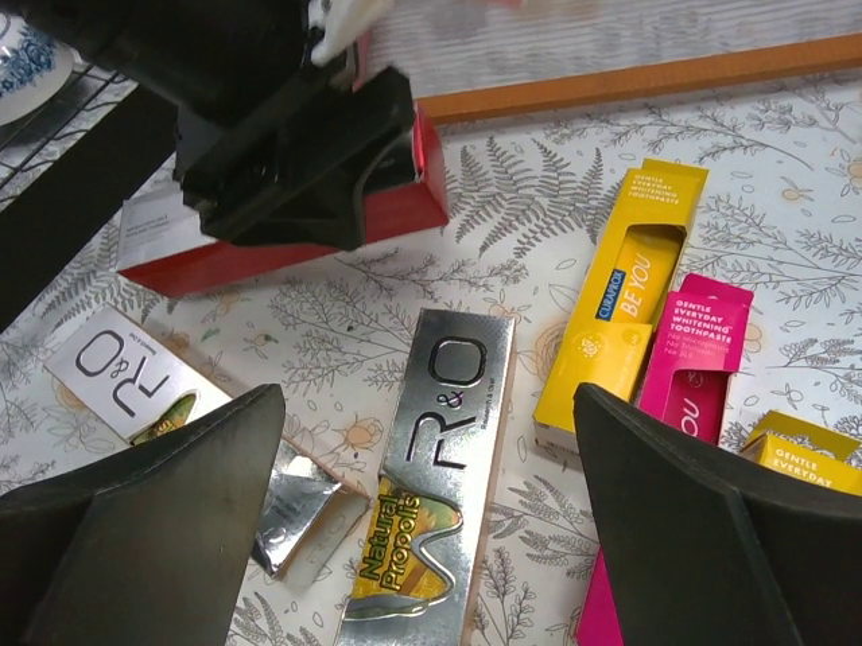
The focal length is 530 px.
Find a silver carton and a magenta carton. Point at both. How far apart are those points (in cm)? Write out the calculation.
Silver carton: pixel (414, 595), depth ≈ 20.1 cm
Magenta carton: pixel (695, 357), depth ≈ 22.8 cm
Gap across the image ≈ 15.0 cm
Depth gap = 22.8 - 20.1 = 2.7 cm
Straight-line distance = √(gap across the image² + depth gap²) = √(15.0² + 2.7²) = 15.2 cm
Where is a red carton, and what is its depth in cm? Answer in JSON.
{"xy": [166, 255], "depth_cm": 27.6}
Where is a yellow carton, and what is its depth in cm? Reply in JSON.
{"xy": [609, 333], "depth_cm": 24.1}
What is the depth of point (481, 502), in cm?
21.2
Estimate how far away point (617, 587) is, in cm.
11.5
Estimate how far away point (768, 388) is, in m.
0.251
